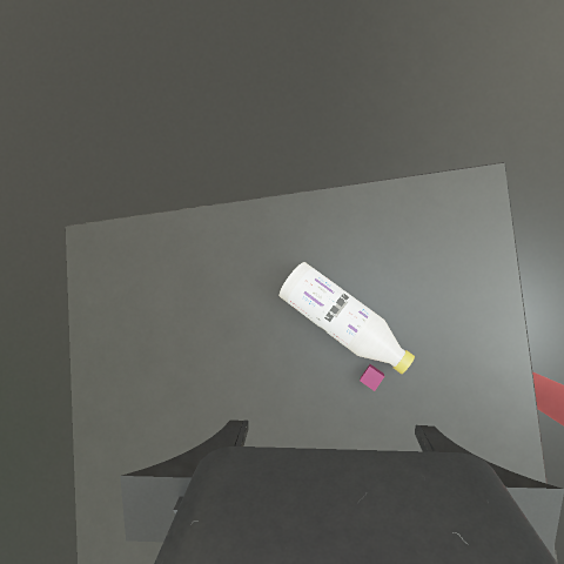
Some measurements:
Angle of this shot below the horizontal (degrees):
75°
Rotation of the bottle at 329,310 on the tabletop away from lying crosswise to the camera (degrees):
37°
